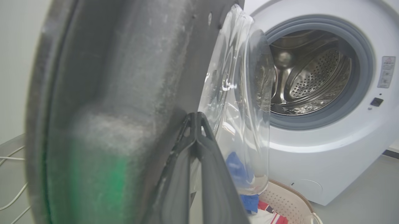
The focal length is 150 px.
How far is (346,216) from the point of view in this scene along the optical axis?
0.591 meters

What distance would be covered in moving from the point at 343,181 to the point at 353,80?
1.198 ft

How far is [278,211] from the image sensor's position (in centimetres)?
53.9

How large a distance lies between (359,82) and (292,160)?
1.039ft

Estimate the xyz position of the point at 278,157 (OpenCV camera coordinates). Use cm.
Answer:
(29.7, 18.4, 56.5)

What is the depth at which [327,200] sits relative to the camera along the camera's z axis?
0.576m

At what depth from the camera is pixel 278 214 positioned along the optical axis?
1.539 feet

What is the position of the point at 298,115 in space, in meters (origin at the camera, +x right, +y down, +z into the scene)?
(0.343, 0.025, 0.515)

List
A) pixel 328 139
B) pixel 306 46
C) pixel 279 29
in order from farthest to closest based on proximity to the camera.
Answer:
pixel 306 46, pixel 328 139, pixel 279 29

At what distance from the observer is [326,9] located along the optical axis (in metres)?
0.341

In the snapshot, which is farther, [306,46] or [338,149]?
[306,46]

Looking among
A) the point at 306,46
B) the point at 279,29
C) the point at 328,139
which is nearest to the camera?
the point at 279,29

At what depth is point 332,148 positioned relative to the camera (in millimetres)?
474

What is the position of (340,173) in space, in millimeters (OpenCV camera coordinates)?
(489, 224, 502)

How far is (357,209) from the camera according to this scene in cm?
61.6

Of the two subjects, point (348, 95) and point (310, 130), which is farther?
point (310, 130)

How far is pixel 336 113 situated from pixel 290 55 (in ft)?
1.333

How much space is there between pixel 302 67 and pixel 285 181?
540mm

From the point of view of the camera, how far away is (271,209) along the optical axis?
0.513 m

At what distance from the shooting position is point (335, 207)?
24.53 inches

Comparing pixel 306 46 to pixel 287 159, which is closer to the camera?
pixel 287 159

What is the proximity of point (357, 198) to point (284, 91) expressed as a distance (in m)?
0.604

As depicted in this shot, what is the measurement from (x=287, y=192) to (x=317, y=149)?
0.592 feet
